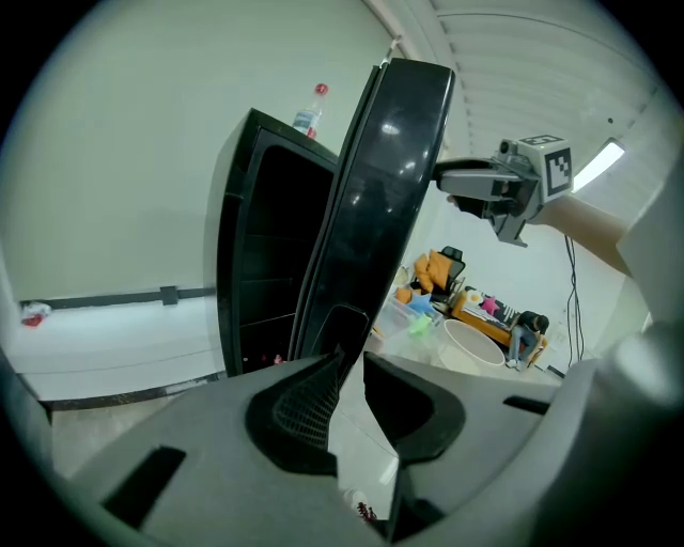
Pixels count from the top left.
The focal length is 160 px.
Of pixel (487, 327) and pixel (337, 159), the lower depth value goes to pixel (337, 159).
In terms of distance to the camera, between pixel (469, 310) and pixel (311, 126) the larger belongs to pixel (469, 310).
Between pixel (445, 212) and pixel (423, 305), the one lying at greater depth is pixel (445, 212).
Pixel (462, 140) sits 5.5 feet from the camera.
